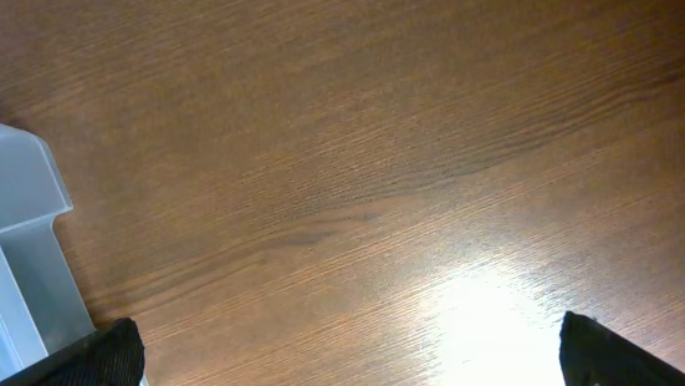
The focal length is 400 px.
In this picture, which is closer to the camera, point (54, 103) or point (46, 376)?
point (46, 376)

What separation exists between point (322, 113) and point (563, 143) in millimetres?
214

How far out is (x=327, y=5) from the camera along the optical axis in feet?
1.078

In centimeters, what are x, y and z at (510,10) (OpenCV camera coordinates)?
(14.4, -15.6, 34.6)

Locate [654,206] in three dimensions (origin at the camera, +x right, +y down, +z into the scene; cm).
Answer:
(28.4, 1.2, 37.0)

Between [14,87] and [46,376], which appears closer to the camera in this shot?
[46,376]

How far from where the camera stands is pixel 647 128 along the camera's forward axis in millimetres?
365

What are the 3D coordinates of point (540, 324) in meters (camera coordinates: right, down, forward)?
(0.177, 0.118, 0.363)

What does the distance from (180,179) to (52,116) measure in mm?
109

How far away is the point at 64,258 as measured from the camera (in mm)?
312

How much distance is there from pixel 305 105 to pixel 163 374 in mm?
250

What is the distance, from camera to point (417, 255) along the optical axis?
34.7 cm

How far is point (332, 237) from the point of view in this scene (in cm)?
33.8

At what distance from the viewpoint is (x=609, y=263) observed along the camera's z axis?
368 millimetres

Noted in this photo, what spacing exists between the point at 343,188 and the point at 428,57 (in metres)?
0.131

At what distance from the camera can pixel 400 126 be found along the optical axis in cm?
34.0

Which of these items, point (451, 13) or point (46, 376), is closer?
point (46, 376)

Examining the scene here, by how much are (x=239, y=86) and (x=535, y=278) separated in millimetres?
303

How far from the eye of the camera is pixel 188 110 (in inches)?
12.59

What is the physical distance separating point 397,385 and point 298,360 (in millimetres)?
89

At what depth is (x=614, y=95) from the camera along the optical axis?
1.183 ft
